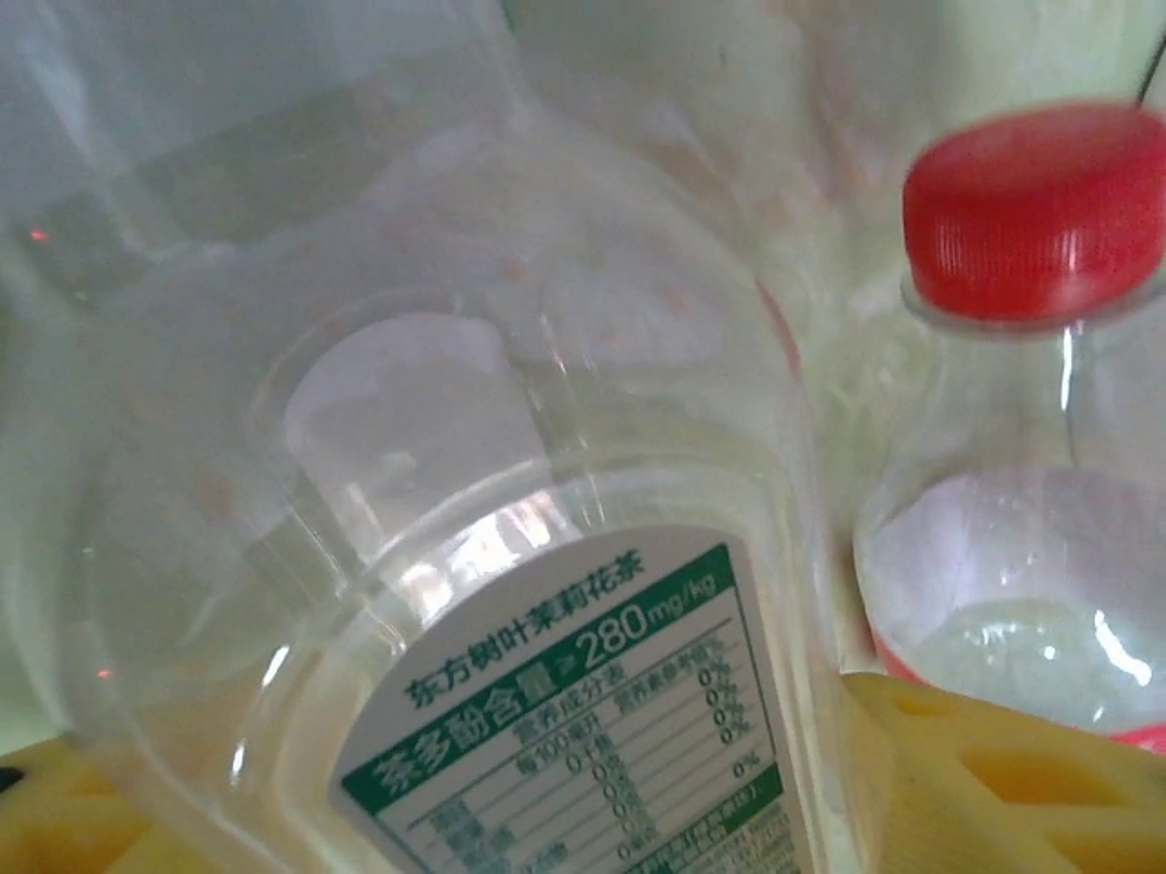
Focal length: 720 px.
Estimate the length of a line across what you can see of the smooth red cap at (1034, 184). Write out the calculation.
Actual size ≈ 2.7 cm
Endpoints: (1034, 111), (1034, 321)
Size in pixels = 321 - 111 = 210 px
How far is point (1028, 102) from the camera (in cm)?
13.1
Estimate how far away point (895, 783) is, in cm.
7.1
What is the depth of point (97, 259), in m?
0.077
